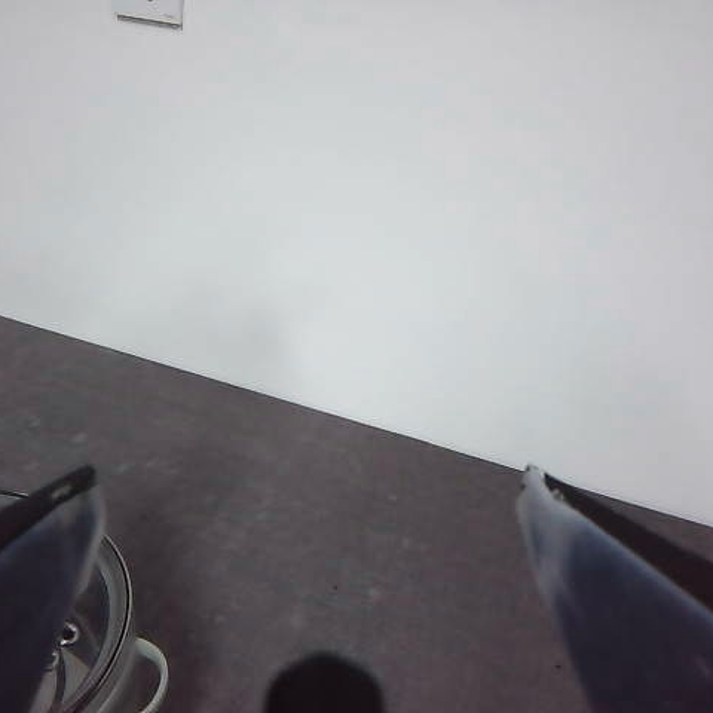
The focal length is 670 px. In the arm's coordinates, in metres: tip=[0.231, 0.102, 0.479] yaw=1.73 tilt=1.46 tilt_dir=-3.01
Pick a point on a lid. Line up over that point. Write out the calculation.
Lid: at (58, 689)
Going straight down, the gripper lands: below the image
Error right in the image: about -0.118 m
Error up in the image: about 0.206 m
Image right, in the arm's axes = (cos(yaw), sin(yaw)) = (cos(1.73), sin(1.73)) = (-0.159, 0.987)
Image up, in the arm's axes = (-sin(yaw), cos(yaw)) = (-0.987, -0.159)
Move = error right * image right + error up * image up = -0.118 * (-0.159, 0.987) + 0.206 * (-0.987, -0.159) = (-0.185, -0.149) m
Target = tip + move = (0.231, 0.102) + (-0.185, -0.149) = (0.046, -0.047) m
Length of the move = sqrt((-0.185)^2 + (-0.149)^2) = 0.238 m
Lined up to begin with (within 0.02 m)? 0.238 >= 0.02, so no
